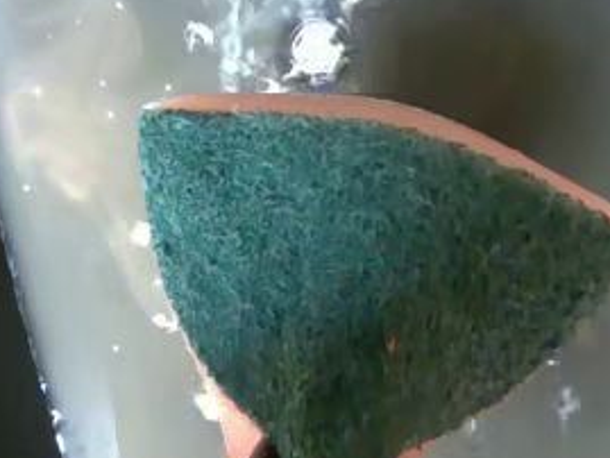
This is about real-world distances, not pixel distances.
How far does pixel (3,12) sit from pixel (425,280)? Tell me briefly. The distance separating pixel (425,280) and pixel (3,12) is roughly 13.2 centimeters.
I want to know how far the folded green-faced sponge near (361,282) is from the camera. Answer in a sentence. The estimated depth of the folded green-faced sponge near (361,282) from the camera is 7.8 centimeters.
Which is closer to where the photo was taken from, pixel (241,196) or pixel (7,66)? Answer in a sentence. Between pixel (241,196) and pixel (7,66), the lens is nearest to pixel (241,196).
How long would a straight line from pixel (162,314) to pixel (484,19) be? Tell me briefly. Straight-line distance, pixel (162,314) to pixel (484,19): 10.5 centimeters.
